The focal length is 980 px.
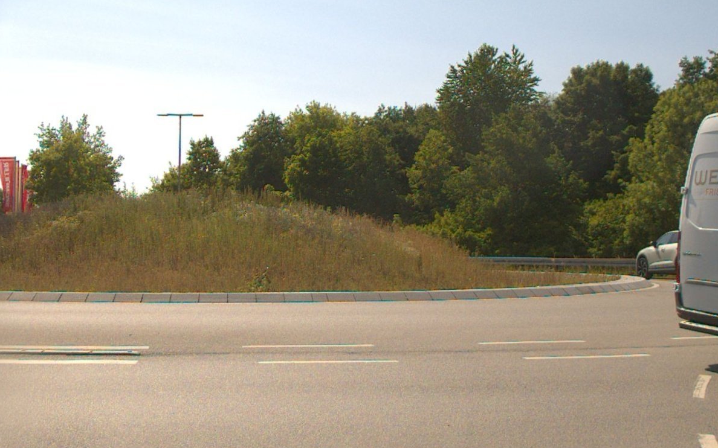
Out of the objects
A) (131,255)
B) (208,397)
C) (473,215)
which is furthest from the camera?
(473,215)

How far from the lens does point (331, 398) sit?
26.6ft

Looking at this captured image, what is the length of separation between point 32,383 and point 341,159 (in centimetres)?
6461

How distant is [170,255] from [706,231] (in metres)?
16.5

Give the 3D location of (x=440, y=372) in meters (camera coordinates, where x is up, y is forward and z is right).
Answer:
(-1.39, 9.63, 0.79)

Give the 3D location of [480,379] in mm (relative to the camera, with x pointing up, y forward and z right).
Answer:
(-1384, 9234, 1131)

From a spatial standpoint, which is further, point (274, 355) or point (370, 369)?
point (274, 355)

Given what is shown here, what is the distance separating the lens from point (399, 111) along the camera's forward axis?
7891 cm

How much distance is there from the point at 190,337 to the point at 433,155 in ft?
187

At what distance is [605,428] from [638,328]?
7072 millimetres

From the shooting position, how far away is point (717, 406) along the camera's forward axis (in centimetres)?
808

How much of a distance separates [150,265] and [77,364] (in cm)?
1411

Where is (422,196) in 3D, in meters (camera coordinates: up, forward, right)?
(1.78, 66.32, 4.28)

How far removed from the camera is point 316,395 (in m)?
8.15

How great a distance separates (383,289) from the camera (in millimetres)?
19355

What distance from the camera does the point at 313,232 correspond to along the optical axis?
25.9 meters

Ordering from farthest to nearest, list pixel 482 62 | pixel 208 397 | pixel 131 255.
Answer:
pixel 482 62 > pixel 131 255 > pixel 208 397

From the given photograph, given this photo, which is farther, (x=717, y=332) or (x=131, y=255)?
(x=131, y=255)

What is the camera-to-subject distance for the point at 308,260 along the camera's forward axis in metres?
23.9

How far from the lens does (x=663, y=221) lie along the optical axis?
35.4ft

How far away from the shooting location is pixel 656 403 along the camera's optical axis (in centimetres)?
815

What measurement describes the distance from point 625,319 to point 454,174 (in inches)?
2112
